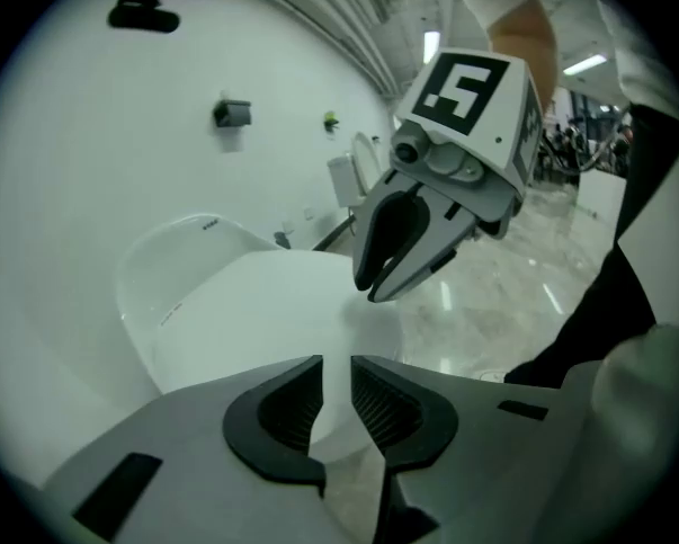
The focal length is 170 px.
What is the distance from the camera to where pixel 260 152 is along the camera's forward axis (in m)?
0.815

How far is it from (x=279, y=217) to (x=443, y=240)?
3.470ft

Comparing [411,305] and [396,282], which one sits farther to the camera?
[411,305]

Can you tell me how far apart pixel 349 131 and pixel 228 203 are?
74.58 inches

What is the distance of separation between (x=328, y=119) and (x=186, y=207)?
4.961 feet

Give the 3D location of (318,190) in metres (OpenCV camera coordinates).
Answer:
(-0.176, -0.674, 1.334)

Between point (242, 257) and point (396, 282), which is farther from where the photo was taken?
point (242, 257)

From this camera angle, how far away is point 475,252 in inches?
35.75

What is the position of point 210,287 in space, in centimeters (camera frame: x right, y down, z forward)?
(-28.2, 3.5, 31.9)

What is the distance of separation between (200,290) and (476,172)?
0.470m

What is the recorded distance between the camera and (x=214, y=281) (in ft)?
1.109

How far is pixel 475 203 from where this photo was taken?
3.30 inches

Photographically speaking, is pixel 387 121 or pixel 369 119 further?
pixel 387 121

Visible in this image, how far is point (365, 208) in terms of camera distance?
0.506 ft

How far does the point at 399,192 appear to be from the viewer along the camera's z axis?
0.130 m

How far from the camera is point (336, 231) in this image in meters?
1.619

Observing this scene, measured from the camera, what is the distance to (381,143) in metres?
2.919

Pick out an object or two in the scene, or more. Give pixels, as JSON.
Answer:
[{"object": "lid", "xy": [252, 312]}]
